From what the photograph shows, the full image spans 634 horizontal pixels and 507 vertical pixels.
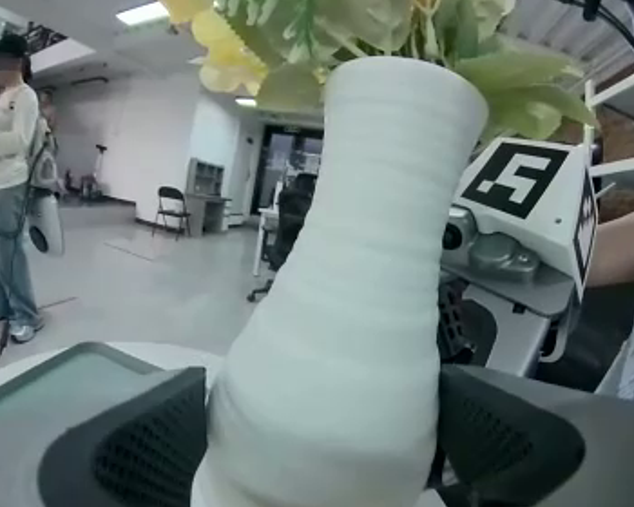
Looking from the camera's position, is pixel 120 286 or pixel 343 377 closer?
pixel 343 377

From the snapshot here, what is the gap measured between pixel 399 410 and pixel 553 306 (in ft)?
0.308

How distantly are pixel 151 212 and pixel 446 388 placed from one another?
4.973m

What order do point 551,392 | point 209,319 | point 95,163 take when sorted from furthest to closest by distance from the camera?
1. point 95,163
2. point 209,319
3. point 551,392

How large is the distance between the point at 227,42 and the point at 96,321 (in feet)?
6.943

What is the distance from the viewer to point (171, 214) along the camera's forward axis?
3.912 meters

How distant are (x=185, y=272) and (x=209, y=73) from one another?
298.8 centimetres

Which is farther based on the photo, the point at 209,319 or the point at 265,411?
the point at 209,319

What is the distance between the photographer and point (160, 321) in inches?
70.74

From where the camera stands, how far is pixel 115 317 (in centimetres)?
165.5

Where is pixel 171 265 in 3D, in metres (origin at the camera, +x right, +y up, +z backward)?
(-1.613, -0.143, -2.835)

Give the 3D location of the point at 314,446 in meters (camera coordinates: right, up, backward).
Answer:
(-0.001, -0.051, -0.064)

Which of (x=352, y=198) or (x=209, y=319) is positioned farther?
(x=209, y=319)

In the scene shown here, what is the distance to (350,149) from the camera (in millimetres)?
69

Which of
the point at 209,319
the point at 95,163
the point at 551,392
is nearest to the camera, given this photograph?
the point at 551,392

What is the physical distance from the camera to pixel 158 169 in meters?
3.998

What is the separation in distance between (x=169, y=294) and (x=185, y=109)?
3189 millimetres

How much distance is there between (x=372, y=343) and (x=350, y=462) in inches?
1.37

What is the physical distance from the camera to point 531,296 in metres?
0.111

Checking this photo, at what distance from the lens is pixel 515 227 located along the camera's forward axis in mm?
119

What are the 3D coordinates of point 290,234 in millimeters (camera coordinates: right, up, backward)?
(-213, 153, -2194)

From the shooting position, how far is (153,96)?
3.767 m

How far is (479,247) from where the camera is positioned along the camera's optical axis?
0.449ft
